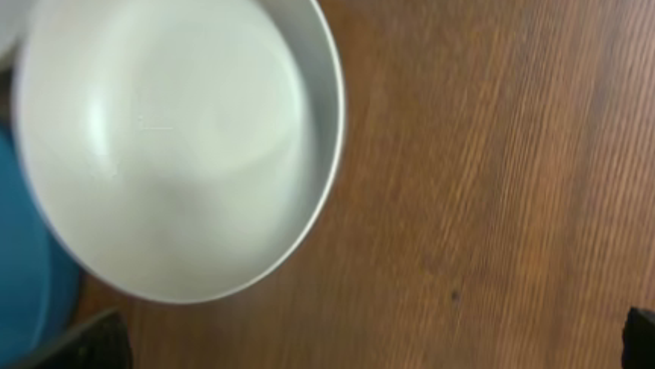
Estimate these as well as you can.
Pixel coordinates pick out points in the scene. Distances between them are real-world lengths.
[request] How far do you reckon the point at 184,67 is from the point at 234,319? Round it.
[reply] about 16 centimeters
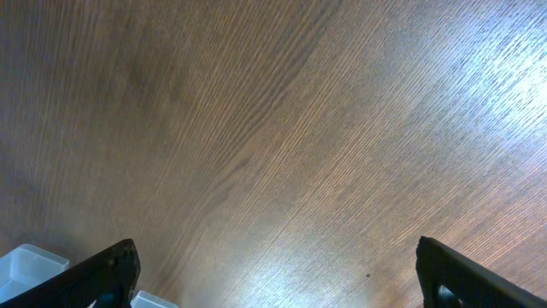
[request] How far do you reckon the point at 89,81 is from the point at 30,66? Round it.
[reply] about 6 centimeters
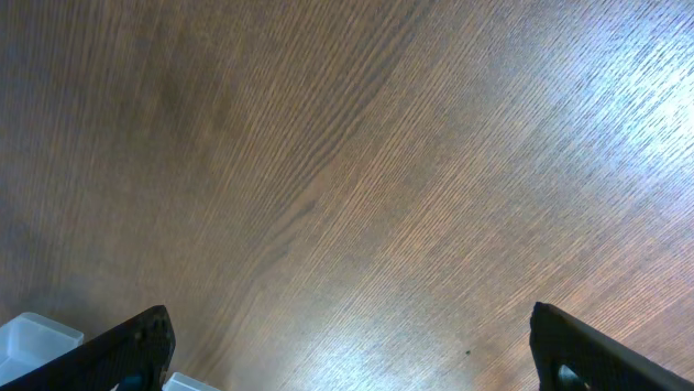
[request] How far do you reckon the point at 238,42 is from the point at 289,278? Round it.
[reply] about 19 centimeters
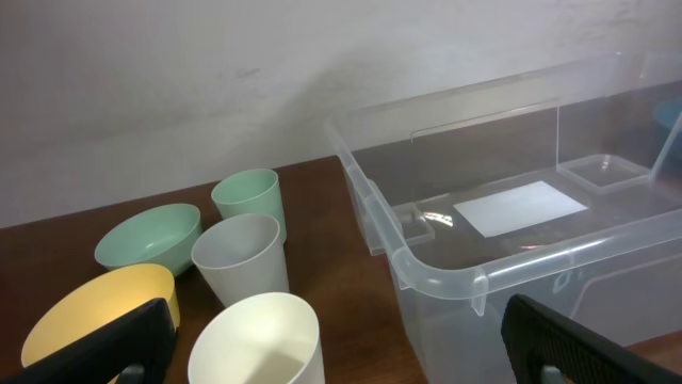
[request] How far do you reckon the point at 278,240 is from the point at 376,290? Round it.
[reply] about 11 centimeters
